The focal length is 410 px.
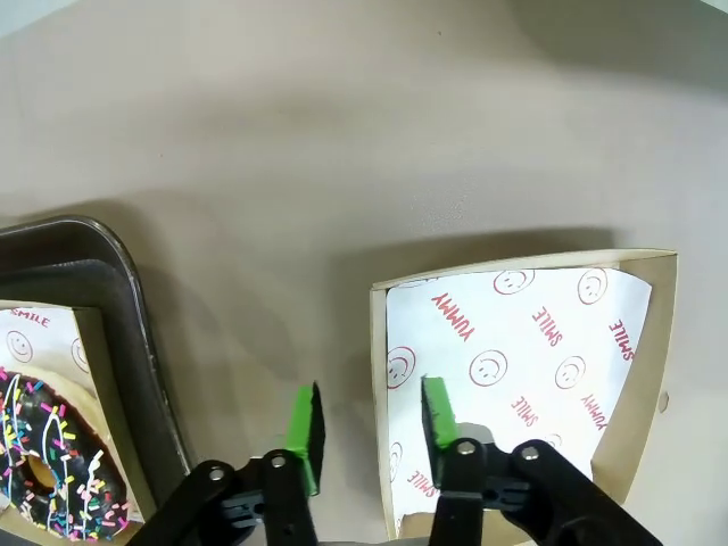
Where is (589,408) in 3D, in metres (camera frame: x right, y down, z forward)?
(0.118, 0.068, 0.184)

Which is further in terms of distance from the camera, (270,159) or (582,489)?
(270,159)

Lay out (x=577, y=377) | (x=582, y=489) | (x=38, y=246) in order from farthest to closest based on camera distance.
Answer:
(x=577, y=377) → (x=38, y=246) → (x=582, y=489)

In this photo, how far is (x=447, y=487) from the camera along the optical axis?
84 millimetres

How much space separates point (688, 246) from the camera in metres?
0.169

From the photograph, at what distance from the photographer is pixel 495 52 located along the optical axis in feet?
0.477

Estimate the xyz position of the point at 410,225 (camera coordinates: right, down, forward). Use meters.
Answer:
(0.018, -0.021, 0.158)

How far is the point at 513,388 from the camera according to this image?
0.578 ft

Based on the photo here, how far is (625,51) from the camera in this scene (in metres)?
0.147

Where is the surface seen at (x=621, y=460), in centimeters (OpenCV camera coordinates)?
(13.8, 9.7, 17.5)

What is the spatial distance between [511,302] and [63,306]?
0.623 ft

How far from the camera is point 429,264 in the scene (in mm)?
162

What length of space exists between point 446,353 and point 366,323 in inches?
1.41

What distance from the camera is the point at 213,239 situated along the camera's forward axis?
154 mm

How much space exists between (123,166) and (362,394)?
14.0 cm

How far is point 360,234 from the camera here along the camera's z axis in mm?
158

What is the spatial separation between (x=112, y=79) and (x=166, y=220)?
0.224 ft

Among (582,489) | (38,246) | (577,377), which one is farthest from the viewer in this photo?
(577,377)

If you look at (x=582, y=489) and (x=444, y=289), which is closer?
(x=582, y=489)

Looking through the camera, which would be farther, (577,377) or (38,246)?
(577,377)

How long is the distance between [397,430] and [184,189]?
0.135 m

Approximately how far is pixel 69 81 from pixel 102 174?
0.050 metres

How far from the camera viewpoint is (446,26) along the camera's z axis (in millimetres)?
142
